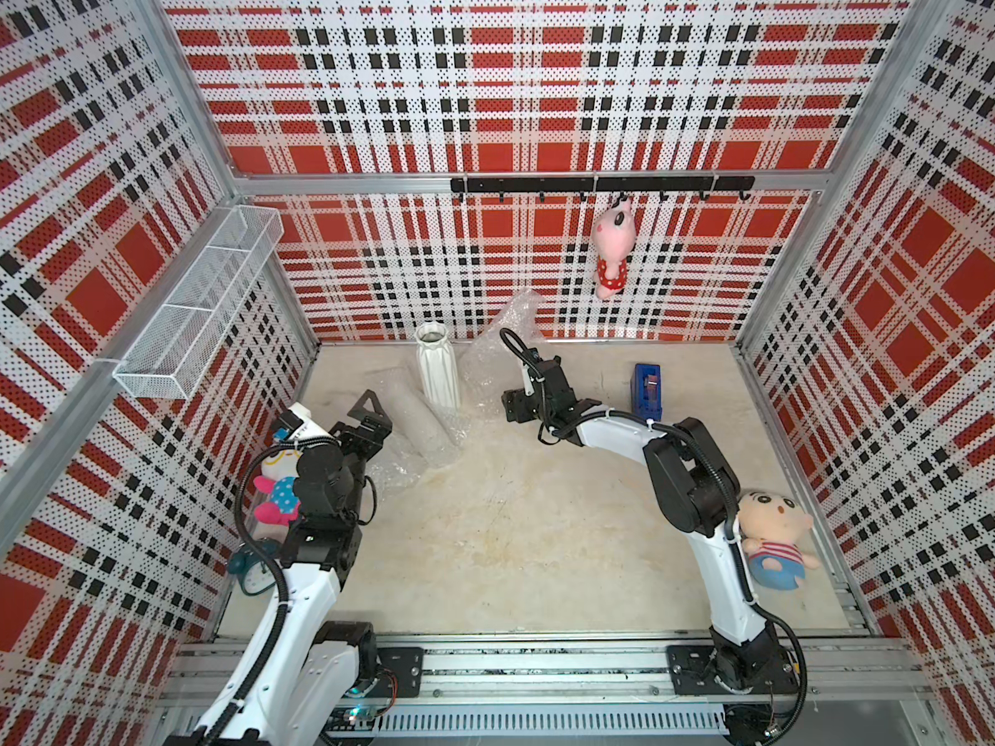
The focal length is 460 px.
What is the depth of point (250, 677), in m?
0.44
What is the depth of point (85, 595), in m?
0.61
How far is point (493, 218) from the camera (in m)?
1.00
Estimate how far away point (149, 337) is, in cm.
67.6
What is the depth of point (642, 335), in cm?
127.7
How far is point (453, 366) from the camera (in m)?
0.99
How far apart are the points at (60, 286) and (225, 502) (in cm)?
48.5
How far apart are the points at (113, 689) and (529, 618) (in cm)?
61.7
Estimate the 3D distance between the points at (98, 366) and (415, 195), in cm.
61.9
